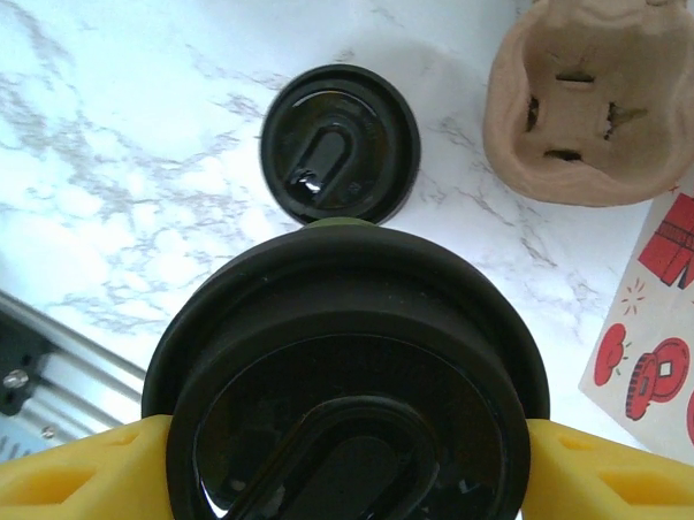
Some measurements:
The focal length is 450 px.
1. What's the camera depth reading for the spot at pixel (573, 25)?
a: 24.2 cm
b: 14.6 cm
a
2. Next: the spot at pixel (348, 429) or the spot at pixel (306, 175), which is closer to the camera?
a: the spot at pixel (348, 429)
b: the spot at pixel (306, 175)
a
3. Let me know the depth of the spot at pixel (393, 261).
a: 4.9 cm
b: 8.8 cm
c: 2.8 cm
b
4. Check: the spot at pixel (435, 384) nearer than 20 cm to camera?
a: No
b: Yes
b
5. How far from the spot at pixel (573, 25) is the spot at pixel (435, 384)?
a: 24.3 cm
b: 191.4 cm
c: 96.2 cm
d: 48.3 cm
a
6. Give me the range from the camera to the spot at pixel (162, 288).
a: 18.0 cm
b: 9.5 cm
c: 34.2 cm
c
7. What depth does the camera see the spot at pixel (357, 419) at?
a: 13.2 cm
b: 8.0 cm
b
